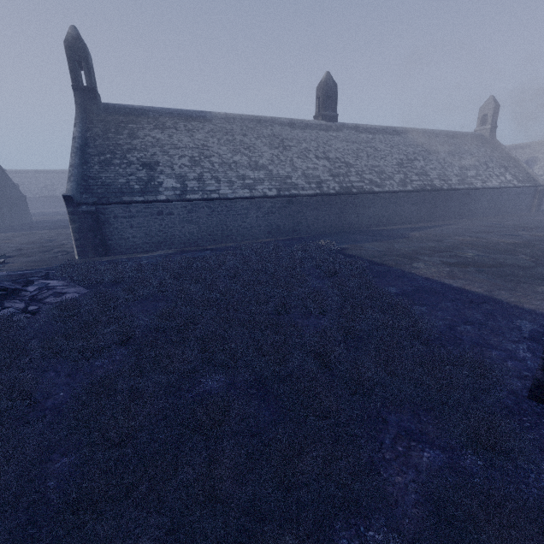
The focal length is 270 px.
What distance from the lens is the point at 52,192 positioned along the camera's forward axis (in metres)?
63.1

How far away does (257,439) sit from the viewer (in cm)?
345

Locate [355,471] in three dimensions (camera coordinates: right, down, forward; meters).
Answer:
(0.89, 2.14, 2.94)

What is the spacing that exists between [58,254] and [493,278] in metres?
21.2

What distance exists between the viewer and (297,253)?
13.6m

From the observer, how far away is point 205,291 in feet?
27.4

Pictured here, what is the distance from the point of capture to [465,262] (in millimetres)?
12012

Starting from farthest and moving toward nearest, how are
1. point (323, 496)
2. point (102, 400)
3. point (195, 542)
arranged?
point (102, 400) → point (323, 496) → point (195, 542)

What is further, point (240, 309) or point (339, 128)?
point (339, 128)

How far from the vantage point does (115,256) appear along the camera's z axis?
14.9 meters

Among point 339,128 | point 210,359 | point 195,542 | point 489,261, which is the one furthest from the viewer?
point 339,128

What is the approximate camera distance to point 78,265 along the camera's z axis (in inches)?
475

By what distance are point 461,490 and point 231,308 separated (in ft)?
17.8

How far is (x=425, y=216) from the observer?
24337 mm

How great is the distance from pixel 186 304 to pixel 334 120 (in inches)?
980

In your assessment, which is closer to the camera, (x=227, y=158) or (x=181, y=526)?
(x=181, y=526)

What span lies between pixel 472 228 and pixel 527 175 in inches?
702

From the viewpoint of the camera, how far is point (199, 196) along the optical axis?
1626 cm

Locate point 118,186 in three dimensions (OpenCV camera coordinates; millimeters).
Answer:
(-8503, -4711, 15119)

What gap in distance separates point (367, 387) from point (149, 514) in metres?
3.22

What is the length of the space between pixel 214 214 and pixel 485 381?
50.4ft

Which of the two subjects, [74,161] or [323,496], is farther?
[74,161]

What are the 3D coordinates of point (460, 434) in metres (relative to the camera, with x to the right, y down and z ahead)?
(2.49, 2.14, 3.62)
